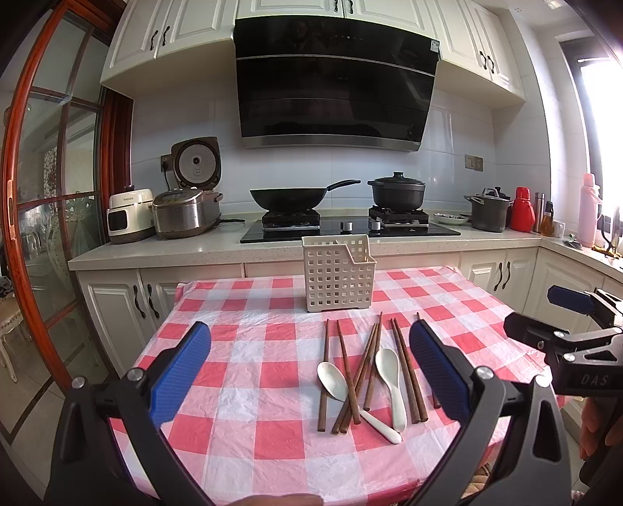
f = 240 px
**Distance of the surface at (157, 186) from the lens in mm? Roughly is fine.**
1112

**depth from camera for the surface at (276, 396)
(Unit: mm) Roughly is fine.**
283

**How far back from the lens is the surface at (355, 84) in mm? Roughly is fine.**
846

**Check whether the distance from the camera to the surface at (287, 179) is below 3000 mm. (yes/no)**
Yes

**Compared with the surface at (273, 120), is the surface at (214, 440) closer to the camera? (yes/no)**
Yes

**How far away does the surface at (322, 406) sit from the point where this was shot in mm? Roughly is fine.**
262

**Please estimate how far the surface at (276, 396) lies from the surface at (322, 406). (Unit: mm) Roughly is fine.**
64

